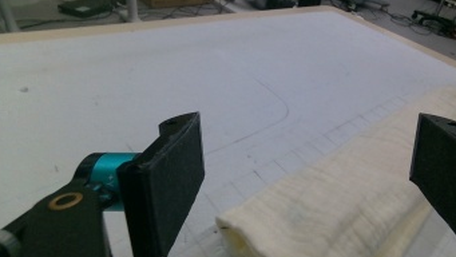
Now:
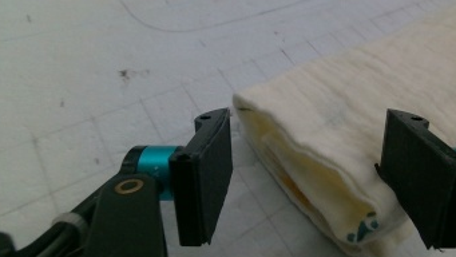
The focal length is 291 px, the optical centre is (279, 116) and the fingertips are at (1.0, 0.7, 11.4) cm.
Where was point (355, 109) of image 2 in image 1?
[308, 208]
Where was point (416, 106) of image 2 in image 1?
[353, 203]
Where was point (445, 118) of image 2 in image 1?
[374, 213]
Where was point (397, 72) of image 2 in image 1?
[338, 181]
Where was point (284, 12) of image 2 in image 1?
[254, 138]
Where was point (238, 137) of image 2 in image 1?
[222, 250]
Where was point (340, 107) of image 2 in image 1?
[297, 210]
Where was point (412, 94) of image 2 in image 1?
[350, 194]
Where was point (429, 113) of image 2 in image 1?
[363, 208]
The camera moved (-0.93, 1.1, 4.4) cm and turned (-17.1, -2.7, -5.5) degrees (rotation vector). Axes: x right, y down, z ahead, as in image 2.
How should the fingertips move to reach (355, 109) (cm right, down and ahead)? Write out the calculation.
Match in image 1: (308, 208)
Lens distortion: small
Corrected for the turn = (308, 208) rotated by (17.1, 2.7, 5.5) degrees = (316, 121)
Shift in x = 316 - 355 = -39 px
Pixels from centre = 316 - 279 = 37 px
Depth = (focal length * move right - pixels from centre * move ahead) / shift = (291 * (-0.93) - 37 * 4.4) / (-39) = (-270.63 - 162.8) / (-39) = -433.43 / (-39) = 11.1 cm
Right of the camera = (x - centre x) * depth / focal length = (355 - 279) * 11.1 / 291 = 2.9 cm
Down from the camera = (y - centre y) * depth / focal length = (109 - 116) * 11.1 / 291 = -0.3 cm
From the fingertips = (right, down, depth) - fingertips = (2.9, -0.3, 11.1) - (1.0, 0.7, 11.4) = (1.9, -1.0, -0.3) cm
Between the fingers? maybe
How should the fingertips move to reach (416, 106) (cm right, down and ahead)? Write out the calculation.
Match in image 1: (353, 203)
Lens distortion: small
Corrected for the turn = (353, 203) rotated by (17.1, 2.7, 5.5) degrees = (360, 121)
Shift in x = 360 - 416 = -56 px
Pixels from centre = 360 - 279 = 81 px
Depth = (focal length * move right - pixels from centre * move ahead) / shift = (291 * (-0.93) - 81 * 4.4) / (-56) = (-270.63 - 356.4) / (-56) = -627.03 / (-56) = 11.2 cm
Right of the camera = (x - centre x) * depth / focal length = (416 - 279) * 11.2 / 291 = 5.3 cm
Down from the camera = (y - centre y) * depth / focal length = (106 - 116) * 11.2 / 291 = -0.4 cm
From the fingertips = (right, down, depth) - fingertips = (5.3, -0.4, 11.2) - (1.0, 0.7, 11.4) = (4.3, -1.1, -0.2) cm
Between the fingers? maybe
